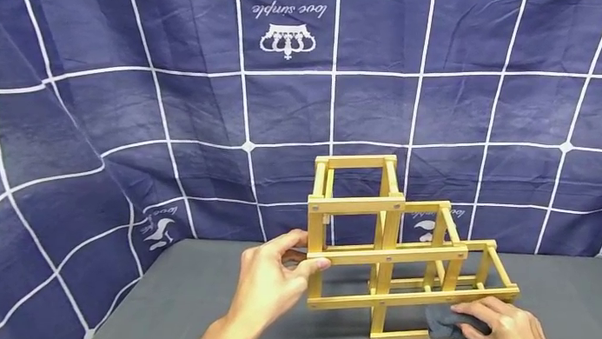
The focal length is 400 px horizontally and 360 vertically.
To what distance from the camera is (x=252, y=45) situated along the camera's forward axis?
67.5cm

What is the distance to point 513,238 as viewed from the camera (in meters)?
0.818

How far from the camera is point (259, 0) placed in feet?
2.051

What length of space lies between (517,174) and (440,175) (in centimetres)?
15.5

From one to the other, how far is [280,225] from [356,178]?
0.775 ft

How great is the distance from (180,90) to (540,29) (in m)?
0.624

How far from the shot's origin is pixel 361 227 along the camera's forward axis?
35.95 inches

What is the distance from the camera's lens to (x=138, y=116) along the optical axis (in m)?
0.781

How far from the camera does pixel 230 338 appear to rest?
0.477 metres

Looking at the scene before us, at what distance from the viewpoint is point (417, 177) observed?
772mm

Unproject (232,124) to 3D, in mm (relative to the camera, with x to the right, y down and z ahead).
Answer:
(-118, -90, 754)

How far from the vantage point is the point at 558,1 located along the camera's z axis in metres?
0.564

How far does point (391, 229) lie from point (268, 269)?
169 millimetres

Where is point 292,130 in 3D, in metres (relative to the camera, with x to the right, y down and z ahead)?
(-0.014, -0.079, 0.751)

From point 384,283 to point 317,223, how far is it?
0.553ft

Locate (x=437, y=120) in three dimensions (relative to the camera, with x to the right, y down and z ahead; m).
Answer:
(0.249, -0.100, 0.702)

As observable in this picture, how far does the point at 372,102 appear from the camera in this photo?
71.0cm

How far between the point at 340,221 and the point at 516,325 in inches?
17.99
